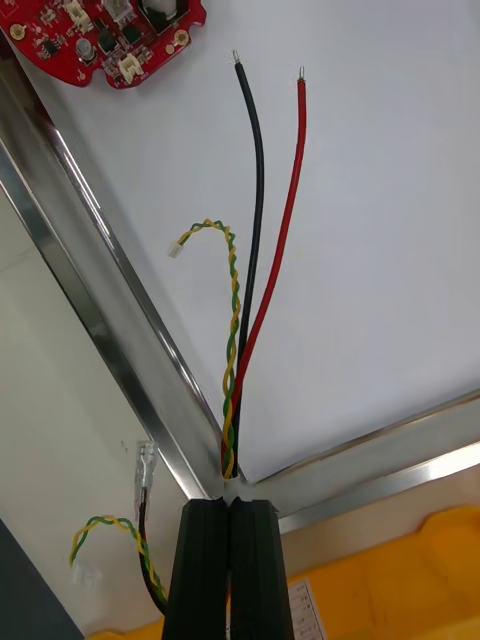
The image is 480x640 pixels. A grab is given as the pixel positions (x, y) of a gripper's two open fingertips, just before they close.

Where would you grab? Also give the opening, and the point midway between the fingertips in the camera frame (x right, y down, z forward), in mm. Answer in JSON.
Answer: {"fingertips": [[213, 329], [276, 331]], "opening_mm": 27, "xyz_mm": [6, 5, 171]}

